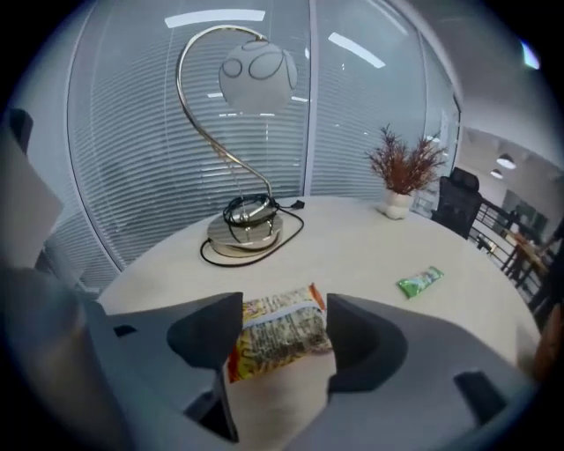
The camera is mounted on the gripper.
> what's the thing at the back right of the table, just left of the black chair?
It's a reddish-brown plant in a white pot.
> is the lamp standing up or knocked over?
standing upright
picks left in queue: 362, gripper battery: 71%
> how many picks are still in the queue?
362 picks
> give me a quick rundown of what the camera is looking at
The gripper is over a pale table, with a colorful snack packet between its jaws and a smaller green packet off to the right. A curved metal lamp with a coiled black cable at its base and a potted reddish-brown plant stand further back. Behind them are glass panels with blinds, and an office area with a black chair is on the right.
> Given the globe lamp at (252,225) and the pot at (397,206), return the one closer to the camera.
The globe lamp is closest.
